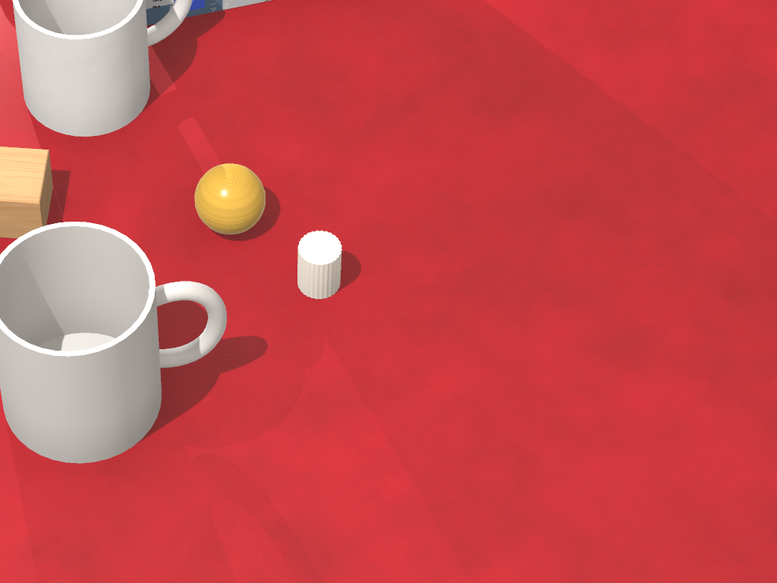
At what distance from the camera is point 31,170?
1335 mm

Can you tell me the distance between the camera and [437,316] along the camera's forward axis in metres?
1.329

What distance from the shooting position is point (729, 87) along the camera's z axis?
144.0 centimetres

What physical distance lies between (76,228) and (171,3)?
251mm

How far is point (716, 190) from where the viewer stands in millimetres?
1392

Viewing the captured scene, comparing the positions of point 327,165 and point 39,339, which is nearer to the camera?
point 39,339

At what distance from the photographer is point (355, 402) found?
129.3 cm

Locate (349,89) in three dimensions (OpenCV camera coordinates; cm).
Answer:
(-2.3, -12.0, 142.6)

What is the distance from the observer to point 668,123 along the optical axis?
4.663 feet

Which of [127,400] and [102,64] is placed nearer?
[127,400]

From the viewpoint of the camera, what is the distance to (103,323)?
129.8 centimetres

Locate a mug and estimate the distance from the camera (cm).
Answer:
(80,310), 129.1 cm

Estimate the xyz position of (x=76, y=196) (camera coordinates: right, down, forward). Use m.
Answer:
(-0.178, -0.054, 1.369)

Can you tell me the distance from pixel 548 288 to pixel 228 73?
240 mm

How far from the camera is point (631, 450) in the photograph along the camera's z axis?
1282mm

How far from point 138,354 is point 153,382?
0.042 meters

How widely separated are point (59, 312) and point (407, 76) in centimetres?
27.6

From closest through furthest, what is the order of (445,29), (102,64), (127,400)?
(127,400), (102,64), (445,29)
